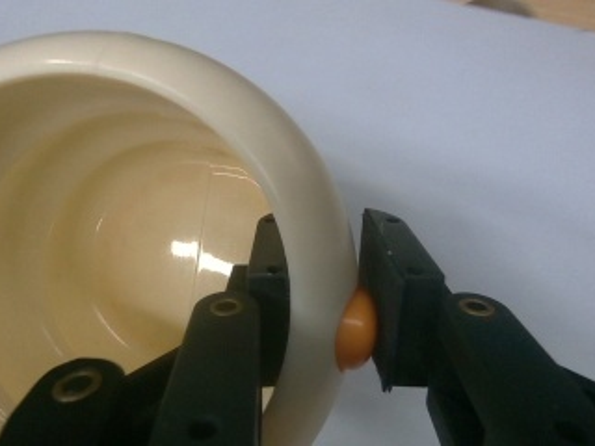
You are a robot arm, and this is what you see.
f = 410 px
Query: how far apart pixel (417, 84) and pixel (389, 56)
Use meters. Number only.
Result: 0.028
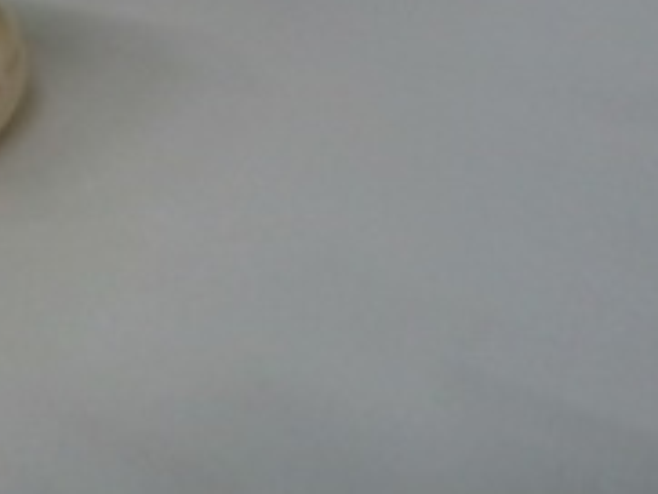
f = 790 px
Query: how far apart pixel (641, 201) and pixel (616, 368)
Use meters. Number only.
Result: 0.055
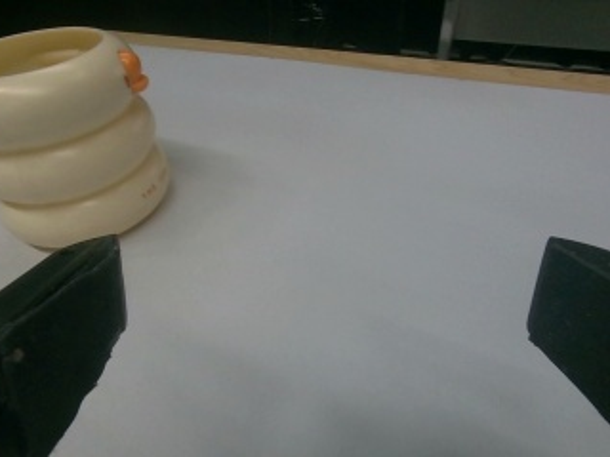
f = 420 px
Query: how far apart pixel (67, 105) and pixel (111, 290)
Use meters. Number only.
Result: 0.146
